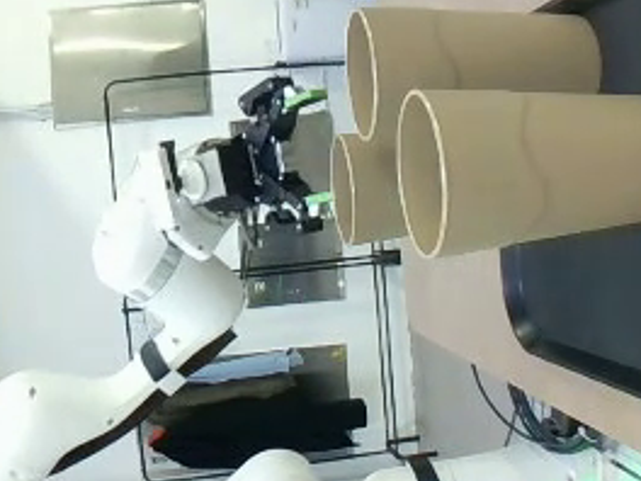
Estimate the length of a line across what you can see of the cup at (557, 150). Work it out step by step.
Real size ≈ 6.9 cm
Endpoints: (557, 95), (557, 234)
Size in pixels = 234 − 95 = 139 px
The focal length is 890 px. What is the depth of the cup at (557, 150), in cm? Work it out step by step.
Distance from the camera = focal length × real size / size in pixels = 890 × 6.9 / 139 = 44.2 cm
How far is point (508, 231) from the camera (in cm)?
42.2
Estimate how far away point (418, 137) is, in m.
0.471
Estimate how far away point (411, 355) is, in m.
4.350
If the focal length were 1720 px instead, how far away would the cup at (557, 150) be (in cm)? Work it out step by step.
Distance from the camera = focal length × real size / size in pixels = 1720 × 6.9 / 139 = 85.4 cm
